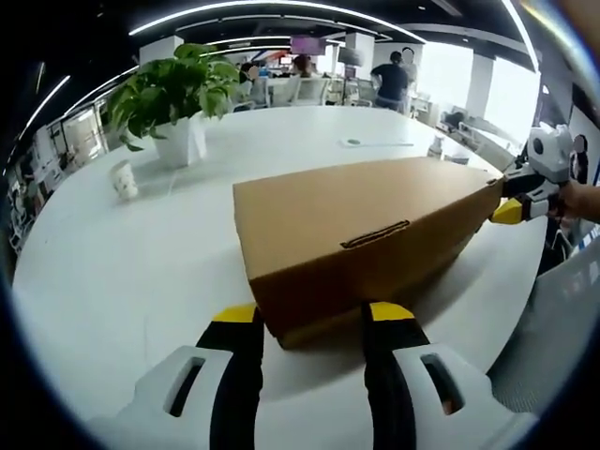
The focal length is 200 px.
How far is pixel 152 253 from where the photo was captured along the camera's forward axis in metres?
0.229

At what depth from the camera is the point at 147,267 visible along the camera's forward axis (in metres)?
0.211

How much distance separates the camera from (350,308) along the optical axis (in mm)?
107

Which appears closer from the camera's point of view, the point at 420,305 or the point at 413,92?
the point at 420,305

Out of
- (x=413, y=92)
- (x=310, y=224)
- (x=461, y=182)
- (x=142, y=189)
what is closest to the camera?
(x=310, y=224)

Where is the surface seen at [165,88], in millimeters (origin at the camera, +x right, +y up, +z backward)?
(-295, 266, -263)

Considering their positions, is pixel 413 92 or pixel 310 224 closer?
pixel 310 224

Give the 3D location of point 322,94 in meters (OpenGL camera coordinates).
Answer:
(0.171, 1.539, -2.139)

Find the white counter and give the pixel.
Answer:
(122,281)

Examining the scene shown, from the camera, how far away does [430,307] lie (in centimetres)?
19.1

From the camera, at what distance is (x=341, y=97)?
12.330 feet

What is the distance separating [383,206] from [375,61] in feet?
21.976

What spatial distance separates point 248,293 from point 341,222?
6.19 inches

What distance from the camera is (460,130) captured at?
3.072 m

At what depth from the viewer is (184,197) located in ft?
1.087

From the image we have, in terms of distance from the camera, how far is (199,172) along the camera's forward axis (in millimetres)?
401

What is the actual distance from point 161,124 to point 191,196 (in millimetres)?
189

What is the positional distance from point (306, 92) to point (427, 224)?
95.45 inches
